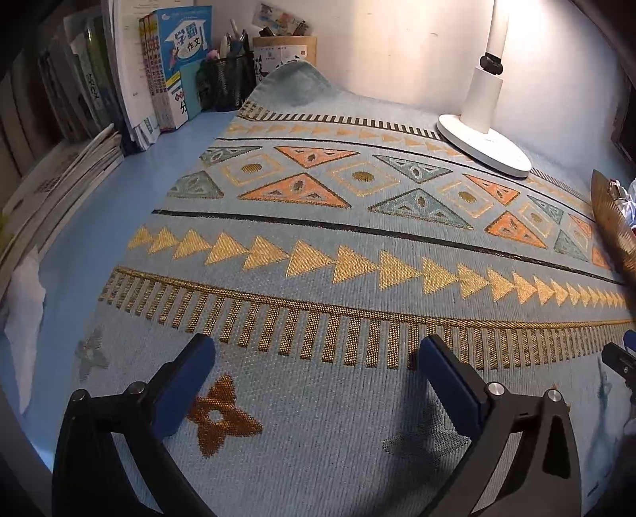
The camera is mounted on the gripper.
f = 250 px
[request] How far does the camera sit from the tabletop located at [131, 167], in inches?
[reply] Along the camera's viewing axis, the tabletop located at [131, 167] is 9.2 inches out.
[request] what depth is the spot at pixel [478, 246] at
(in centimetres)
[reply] Measured from the camera, the spot at pixel [478, 246] is 15.5 centimetres away.
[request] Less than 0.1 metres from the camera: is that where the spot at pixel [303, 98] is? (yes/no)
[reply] no
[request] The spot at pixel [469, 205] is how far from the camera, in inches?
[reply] The camera sees the spot at pixel [469, 205] at a depth of 7.2 inches.
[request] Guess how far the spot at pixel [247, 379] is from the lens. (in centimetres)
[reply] In this image, the depth of the spot at pixel [247, 379] is roughly 10.5 centimetres.
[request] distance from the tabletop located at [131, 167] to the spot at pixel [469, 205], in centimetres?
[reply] The distance of the tabletop located at [131, 167] from the spot at pixel [469, 205] is about 39.0 centimetres.
